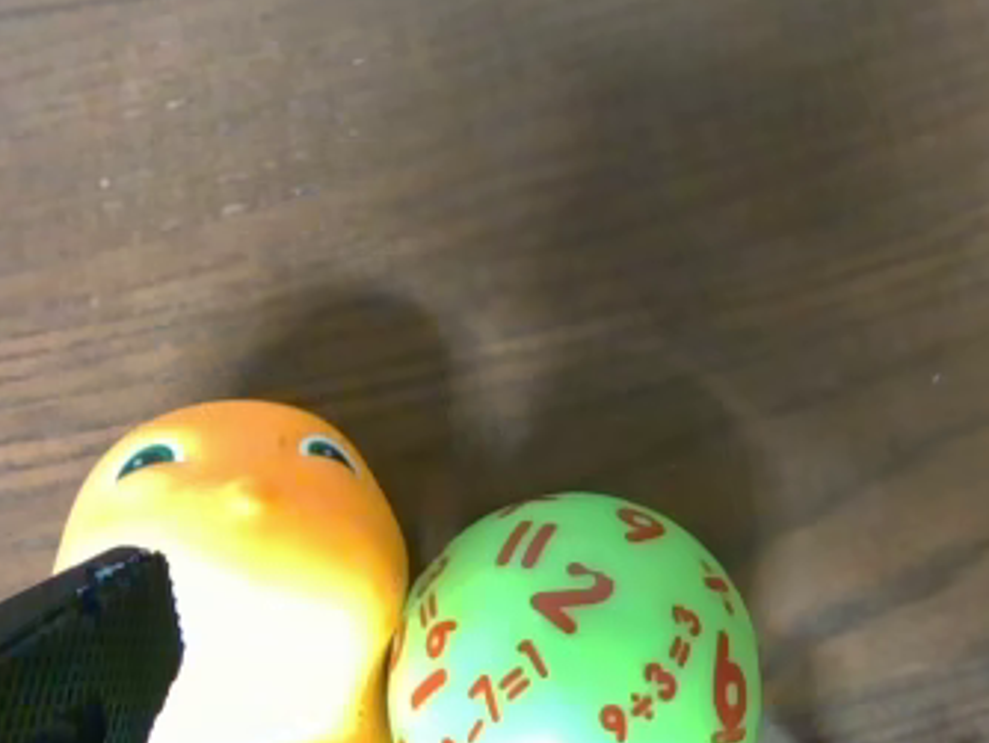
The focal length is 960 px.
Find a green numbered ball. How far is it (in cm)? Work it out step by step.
Location: (578, 643)
Endpoints: (392, 658), (756, 658)
Apparent span = 756 - 392 = 364 px
Real span: about 6.1 cm
Distance from the camera = focal length * real span / apparent span = 960 * 6.1 / 364 = 16.1 cm
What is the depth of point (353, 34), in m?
0.244
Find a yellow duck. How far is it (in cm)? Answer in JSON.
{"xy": [235, 486], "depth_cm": 15.6}
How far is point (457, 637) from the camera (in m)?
0.153
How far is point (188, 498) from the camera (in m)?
0.154
